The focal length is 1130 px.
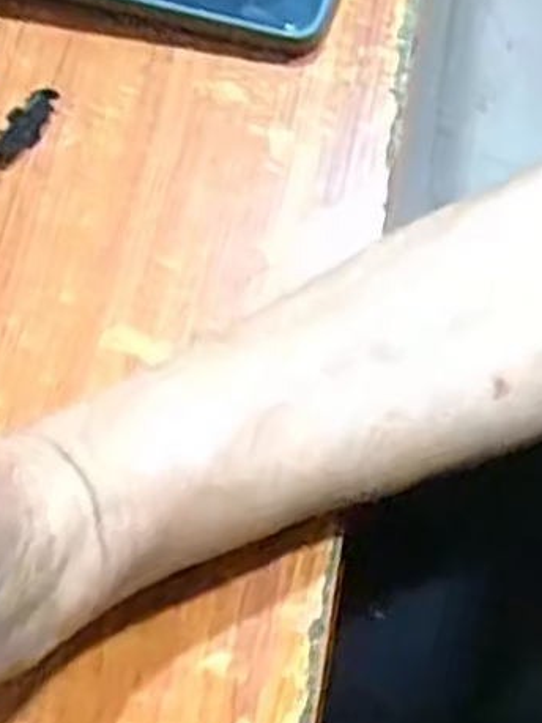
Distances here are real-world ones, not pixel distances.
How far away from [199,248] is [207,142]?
4.3 centimetres

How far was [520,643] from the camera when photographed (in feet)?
1.372

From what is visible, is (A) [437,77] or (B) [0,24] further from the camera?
(A) [437,77]

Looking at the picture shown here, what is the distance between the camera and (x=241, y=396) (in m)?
0.312

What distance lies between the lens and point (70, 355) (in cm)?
36.9

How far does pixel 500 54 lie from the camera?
3.949 ft

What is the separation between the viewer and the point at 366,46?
411 mm

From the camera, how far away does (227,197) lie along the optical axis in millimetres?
391

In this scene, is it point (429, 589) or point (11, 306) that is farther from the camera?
point (429, 589)

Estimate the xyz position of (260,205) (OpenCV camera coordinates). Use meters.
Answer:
(-0.003, -0.054, 0.388)

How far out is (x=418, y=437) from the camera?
312 millimetres

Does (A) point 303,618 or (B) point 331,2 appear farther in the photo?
(B) point 331,2

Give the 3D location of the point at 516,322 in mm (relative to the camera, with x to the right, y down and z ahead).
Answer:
(72, -12, 327)

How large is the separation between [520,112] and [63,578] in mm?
1015

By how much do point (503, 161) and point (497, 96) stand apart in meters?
0.074

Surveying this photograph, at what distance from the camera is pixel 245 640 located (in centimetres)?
32.4

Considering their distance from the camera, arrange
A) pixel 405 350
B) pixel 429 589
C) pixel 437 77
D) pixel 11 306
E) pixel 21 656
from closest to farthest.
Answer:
pixel 21 656 → pixel 405 350 → pixel 11 306 → pixel 429 589 → pixel 437 77

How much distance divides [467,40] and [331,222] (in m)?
0.887

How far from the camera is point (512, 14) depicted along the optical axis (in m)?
1.206

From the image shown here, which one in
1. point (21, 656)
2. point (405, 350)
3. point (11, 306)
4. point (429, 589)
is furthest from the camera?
point (429, 589)

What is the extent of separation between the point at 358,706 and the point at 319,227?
18.2cm

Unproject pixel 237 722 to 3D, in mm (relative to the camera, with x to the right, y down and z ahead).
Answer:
(-9, 98, 314)
